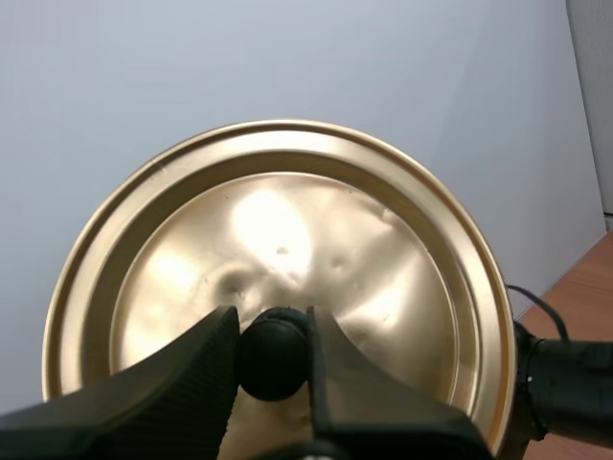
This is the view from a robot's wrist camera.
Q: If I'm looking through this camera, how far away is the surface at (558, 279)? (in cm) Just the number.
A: 72.3
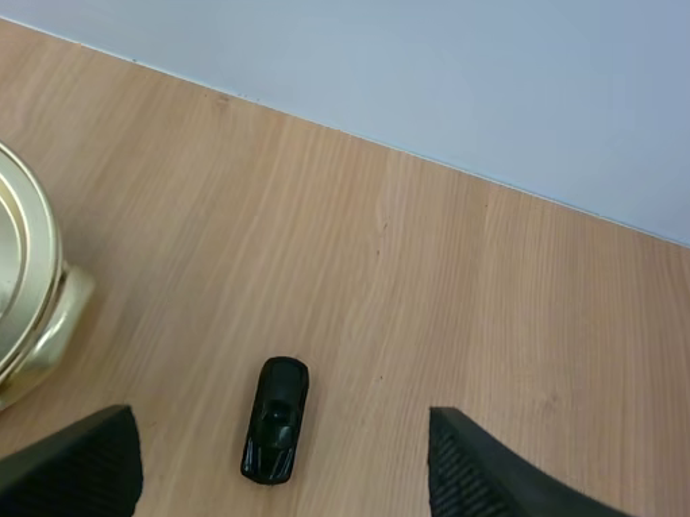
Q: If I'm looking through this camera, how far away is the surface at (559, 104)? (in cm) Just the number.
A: 34.5
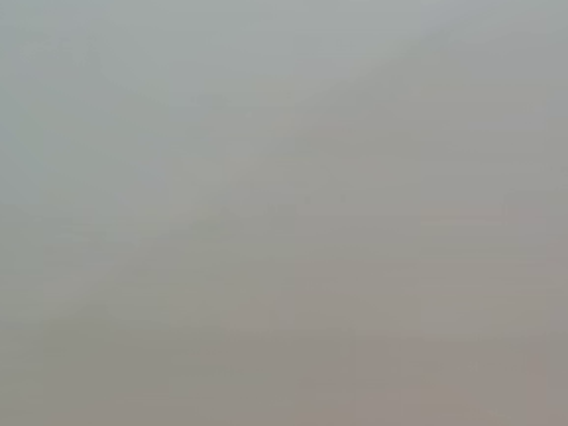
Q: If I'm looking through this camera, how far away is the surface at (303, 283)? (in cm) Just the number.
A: 46.3
